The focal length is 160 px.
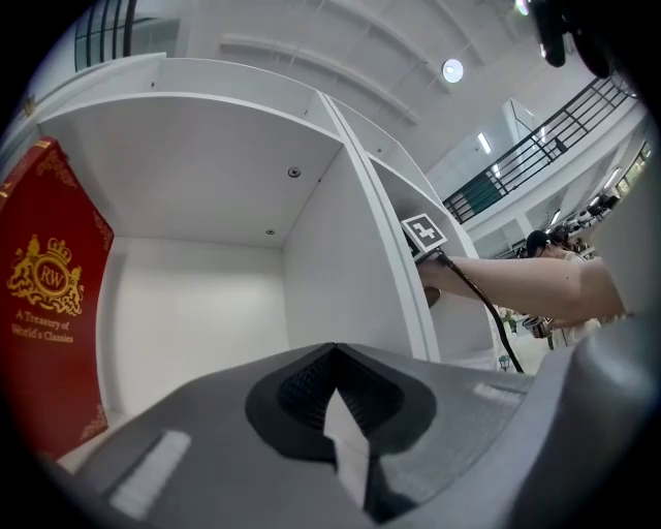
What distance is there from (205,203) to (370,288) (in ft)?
0.759

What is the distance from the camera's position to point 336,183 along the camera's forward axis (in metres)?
0.150

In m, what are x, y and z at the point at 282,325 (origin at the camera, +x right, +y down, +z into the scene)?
(-0.090, 0.109, 0.265)

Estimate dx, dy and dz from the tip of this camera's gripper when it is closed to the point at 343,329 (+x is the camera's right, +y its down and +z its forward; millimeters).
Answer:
(2, 2, 22)

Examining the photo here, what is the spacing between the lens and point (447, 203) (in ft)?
11.227

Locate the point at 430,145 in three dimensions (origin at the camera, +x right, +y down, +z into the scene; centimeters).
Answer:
(220.0, -272.1, 262.8)

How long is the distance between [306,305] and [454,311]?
0.991 feet

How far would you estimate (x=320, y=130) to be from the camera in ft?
0.415

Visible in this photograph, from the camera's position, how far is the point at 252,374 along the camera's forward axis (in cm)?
5.7

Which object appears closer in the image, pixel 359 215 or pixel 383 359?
pixel 383 359

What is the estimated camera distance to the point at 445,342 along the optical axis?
27.4 centimetres

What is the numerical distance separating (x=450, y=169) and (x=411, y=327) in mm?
4834

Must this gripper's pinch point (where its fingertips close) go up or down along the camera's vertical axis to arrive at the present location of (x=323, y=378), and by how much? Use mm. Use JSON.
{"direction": "down", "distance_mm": 18}

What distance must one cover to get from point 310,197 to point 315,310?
14.9 centimetres

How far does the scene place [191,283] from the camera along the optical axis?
20.9 cm

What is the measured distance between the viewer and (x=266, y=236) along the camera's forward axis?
27.2 centimetres

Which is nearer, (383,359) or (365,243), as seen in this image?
(383,359)

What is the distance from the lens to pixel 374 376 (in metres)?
0.066

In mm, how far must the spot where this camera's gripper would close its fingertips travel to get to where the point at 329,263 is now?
72

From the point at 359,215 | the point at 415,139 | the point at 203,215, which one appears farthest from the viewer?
the point at 415,139

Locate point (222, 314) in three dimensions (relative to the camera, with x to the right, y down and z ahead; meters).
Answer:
(-0.181, 0.080, 0.221)

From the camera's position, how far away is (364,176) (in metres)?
0.126

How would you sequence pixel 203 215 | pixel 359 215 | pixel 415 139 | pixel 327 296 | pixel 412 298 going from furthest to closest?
pixel 415 139
pixel 203 215
pixel 327 296
pixel 359 215
pixel 412 298

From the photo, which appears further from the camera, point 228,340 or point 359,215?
point 228,340

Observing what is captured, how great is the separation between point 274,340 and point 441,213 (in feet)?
1.363

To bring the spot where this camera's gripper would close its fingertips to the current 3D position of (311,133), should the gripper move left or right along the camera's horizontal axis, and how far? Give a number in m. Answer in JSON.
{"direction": "left", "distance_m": 0.028}

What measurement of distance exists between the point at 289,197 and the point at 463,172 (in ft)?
15.553
